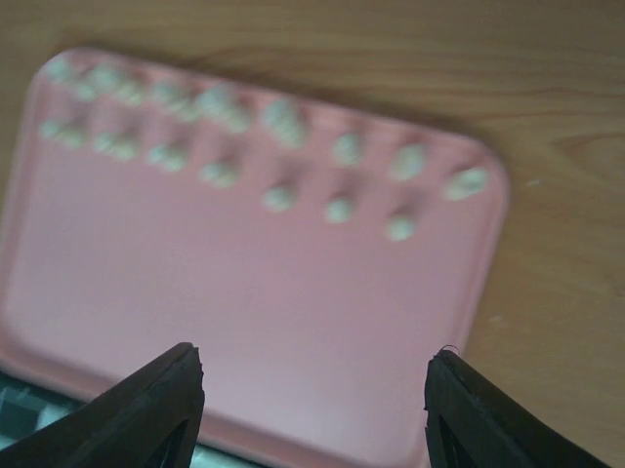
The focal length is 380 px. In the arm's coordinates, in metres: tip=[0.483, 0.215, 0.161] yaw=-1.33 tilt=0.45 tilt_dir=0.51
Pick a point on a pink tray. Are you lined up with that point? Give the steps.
Pink tray: at (317, 321)
Spot straight below the gripper: (348, 285)
Error right in the picture ≈ -0.019 m
Error up in the picture ≈ -0.023 m
Picture right, in the arm's axes = (cos(yaw), sin(yaw)) = (cos(-1.33), sin(-1.33)) = (0.238, -0.971)
Picture up, in the arm's axes = (-sin(yaw), cos(yaw)) = (0.971, 0.238)
Move = error right · picture right + error up · picture up = -0.019 · (0.238, -0.971) + (-0.023) · (0.971, 0.238) = (-0.027, 0.013) m
Goal = tip + move = (0.483, 0.215) + (-0.027, 0.013) = (0.456, 0.228) m
Distance to move = √((-0.027)² + 0.013²) = 0.030 m
Lined up (within 0.02 m)? 0.030 ≥ 0.02, so no
